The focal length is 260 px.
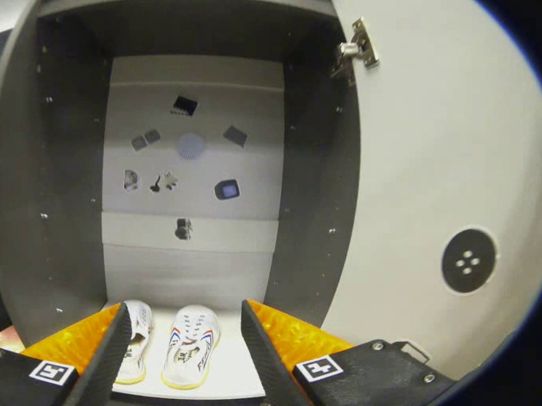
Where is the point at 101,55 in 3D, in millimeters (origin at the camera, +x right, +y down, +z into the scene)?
(-270, -307, 315)

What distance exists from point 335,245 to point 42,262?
34.4 centimetres

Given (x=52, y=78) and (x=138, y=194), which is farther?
(x=138, y=194)

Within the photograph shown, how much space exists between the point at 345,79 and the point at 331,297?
26.8 cm

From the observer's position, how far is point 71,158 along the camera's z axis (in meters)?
0.278

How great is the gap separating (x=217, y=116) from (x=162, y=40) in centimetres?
19.1

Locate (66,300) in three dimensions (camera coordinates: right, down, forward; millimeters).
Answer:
(-279, 170, 263)

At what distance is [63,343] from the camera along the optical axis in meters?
0.072

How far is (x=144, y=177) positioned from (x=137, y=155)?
0.047 m

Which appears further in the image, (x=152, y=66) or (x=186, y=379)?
(x=152, y=66)

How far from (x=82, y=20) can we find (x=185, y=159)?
33.1 centimetres

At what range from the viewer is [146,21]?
26.1 cm

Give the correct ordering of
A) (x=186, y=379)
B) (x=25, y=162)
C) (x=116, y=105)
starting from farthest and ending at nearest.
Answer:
(x=116, y=105), (x=186, y=379), (x=25, y=162)

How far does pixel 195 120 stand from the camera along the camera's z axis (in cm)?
43.0

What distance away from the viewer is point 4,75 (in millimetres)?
113

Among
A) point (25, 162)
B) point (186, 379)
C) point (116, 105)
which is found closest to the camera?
point (25, 162)

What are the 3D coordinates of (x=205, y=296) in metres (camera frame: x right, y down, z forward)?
(-0.121, 0.216, 0.480)

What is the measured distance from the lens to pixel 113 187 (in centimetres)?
40.0

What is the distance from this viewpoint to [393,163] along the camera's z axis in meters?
0.198

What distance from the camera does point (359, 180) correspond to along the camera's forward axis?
9.69 inches

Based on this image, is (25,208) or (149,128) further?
(149,128)

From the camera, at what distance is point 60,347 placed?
0.068 metres

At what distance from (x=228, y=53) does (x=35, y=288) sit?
0.533 m
